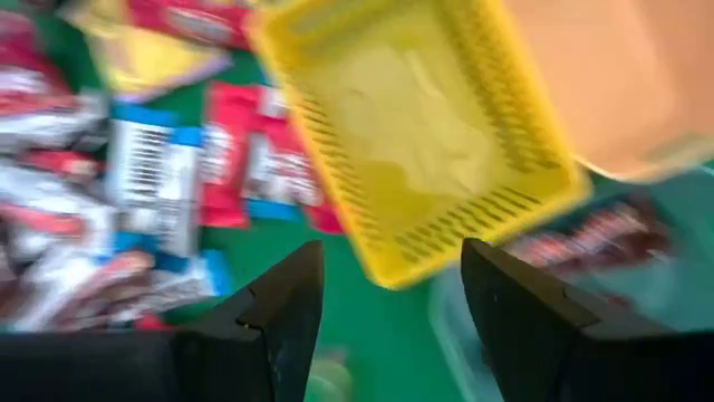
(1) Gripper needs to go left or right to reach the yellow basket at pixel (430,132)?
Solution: right
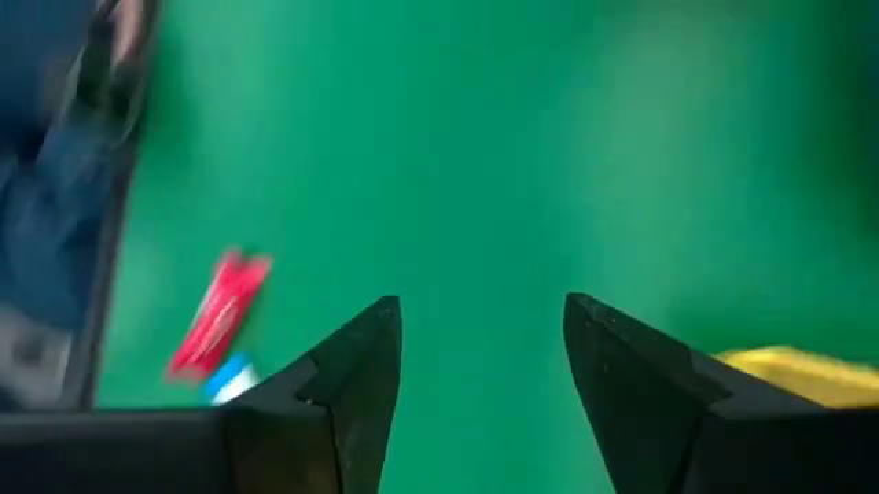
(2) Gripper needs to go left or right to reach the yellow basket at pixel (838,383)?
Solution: right
